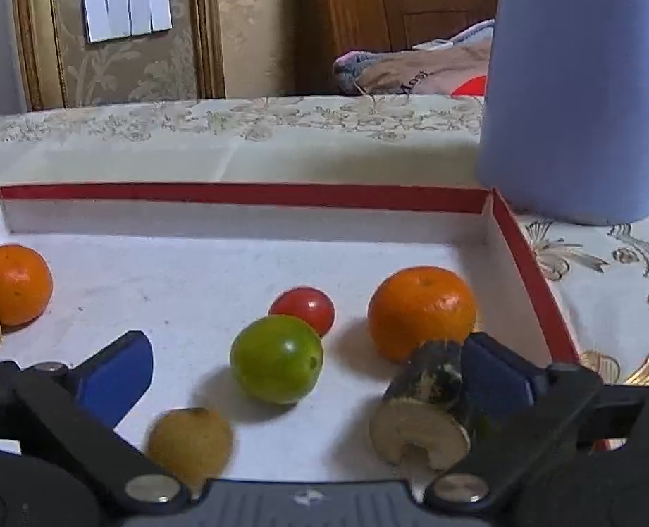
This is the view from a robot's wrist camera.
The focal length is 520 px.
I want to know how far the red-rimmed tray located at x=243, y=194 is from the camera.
29.6 cm

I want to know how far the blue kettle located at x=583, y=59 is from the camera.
28.4 cm

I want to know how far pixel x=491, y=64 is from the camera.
35.4 cm

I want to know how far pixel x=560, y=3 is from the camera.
27.7 cm

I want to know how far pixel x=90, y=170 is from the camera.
41.4 cm

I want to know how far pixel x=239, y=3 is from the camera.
104.7 cm

